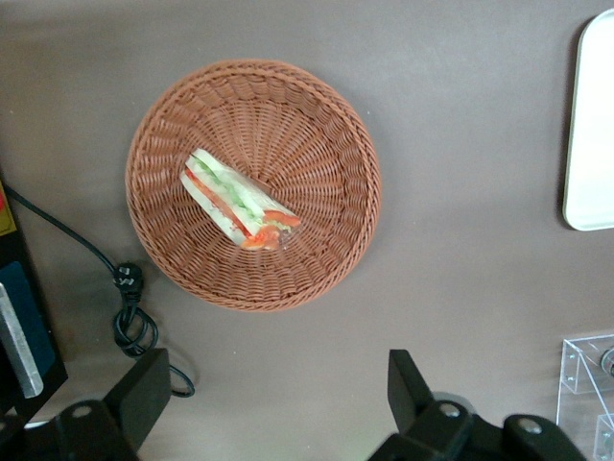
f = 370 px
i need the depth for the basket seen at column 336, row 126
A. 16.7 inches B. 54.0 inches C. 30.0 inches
A. 16.7 inches
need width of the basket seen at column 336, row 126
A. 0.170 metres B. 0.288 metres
B. 0.288 metres
